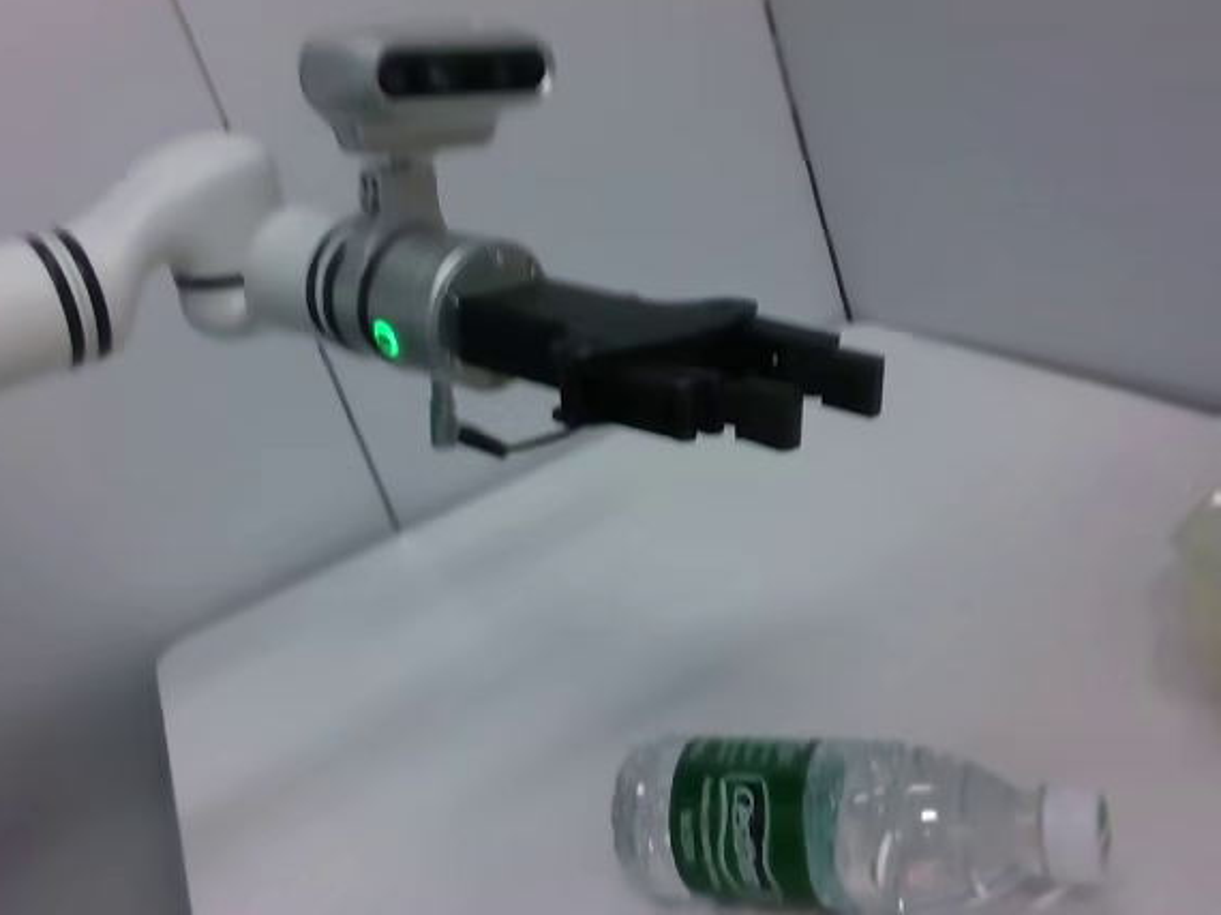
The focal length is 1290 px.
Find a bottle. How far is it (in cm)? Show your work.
Location: (857, 832)
Edge pixels: (611, 822), (1108, 831)
Span in pixels = √((1108 − 611)² + (831 − 822)²) = 497 px
Physical span ≈ 17.6 cm
Distance = focal length × physical span ÷ span in pixels = 1290 × 17.6 ÷ 497 = 45.7 cm
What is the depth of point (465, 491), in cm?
98.2
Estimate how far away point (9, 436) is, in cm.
84.7
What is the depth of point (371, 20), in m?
0.870
